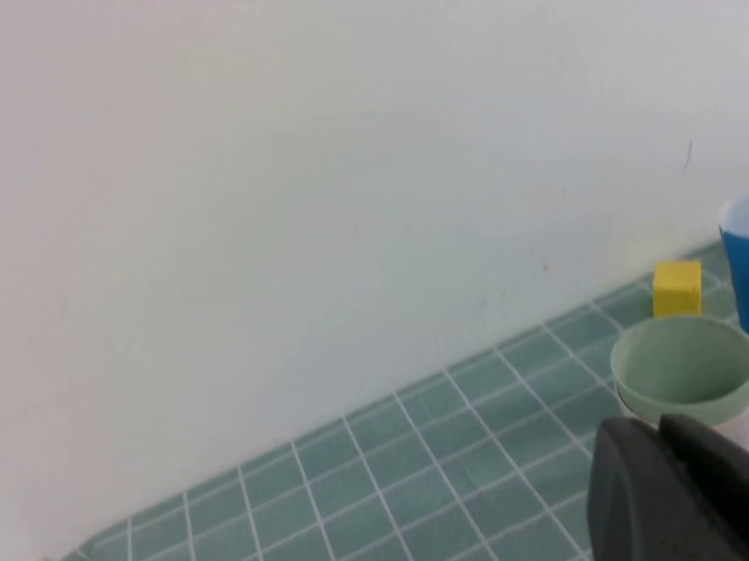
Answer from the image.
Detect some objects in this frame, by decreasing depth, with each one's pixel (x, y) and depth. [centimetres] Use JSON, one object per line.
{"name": "yellow block", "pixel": [677, 285], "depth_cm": 59.1}
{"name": "light green cup", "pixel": [696, 367], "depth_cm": 45.0}

